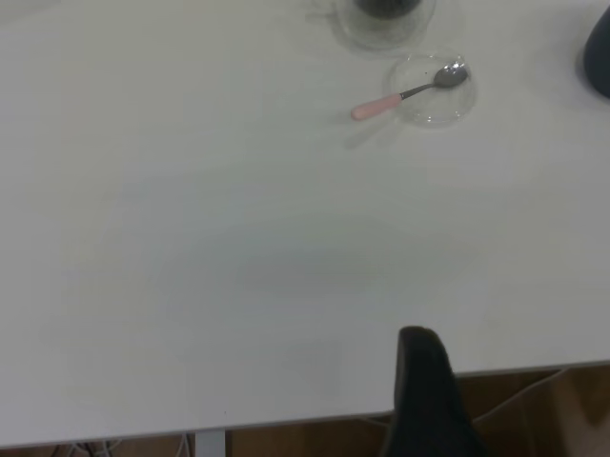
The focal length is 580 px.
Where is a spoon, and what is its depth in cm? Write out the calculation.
Location: (452, 75)
Opposite edges: (355, 119), (466, 69)
Apparent size = √((466 - 355)² + (119 - 69)²) = 122 px
Real size ≈ 12.6 cm
Distance from the camera = focal length × real size / apparent size = 580 × 12.6 / 122 = 59.9 cm
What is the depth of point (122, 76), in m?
0.597
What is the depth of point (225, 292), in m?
0.498
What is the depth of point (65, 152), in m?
0.560
